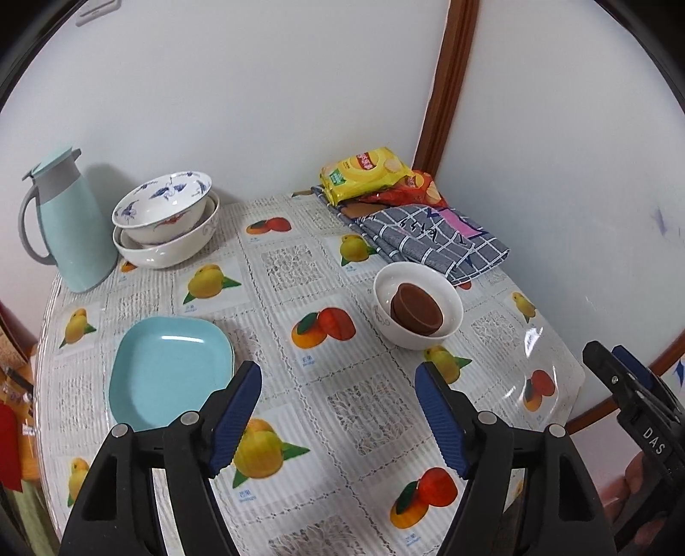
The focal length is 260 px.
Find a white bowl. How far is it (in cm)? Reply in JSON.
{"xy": [411, 336], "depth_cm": 27.3}
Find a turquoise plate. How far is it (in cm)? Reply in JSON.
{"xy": [167, 372], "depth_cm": 23.9}
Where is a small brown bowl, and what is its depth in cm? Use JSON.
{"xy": [418, 306], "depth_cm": 31.3}
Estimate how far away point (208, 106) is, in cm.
33.9
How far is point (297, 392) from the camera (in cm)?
26.9
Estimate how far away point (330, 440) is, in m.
0.239
